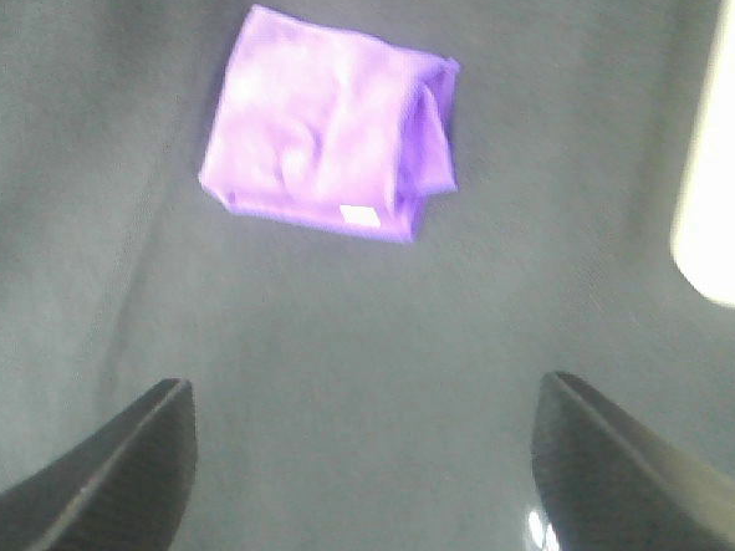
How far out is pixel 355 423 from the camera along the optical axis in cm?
43.4

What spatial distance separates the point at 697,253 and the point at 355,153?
0.772 feet

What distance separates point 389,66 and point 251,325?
0.700 ft

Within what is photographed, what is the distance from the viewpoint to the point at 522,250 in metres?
0.432

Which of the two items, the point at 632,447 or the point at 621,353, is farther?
the point at 621,353

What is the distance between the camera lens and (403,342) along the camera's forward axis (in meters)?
0.436

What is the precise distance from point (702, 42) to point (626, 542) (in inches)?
17.42

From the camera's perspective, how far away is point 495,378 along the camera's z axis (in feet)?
1.394

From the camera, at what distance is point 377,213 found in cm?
43.3

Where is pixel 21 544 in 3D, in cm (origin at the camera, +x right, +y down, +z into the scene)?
(-3.7, 2.9, 6.7)

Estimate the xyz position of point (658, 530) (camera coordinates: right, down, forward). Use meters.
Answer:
(0.035, 0.031, 0.078)

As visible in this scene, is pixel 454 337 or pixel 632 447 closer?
pixel 632 447

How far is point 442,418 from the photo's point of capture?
1.399 feet

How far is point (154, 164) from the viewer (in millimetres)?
476

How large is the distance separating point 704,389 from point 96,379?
42.0 cm

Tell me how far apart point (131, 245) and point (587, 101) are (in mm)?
349

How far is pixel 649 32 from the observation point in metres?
0.437

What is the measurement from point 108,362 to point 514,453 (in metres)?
0.297

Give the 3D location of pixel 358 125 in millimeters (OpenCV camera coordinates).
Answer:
(-6, -104, 427)

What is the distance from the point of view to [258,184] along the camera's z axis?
443 mm

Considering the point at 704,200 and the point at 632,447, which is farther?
the point at 704,200
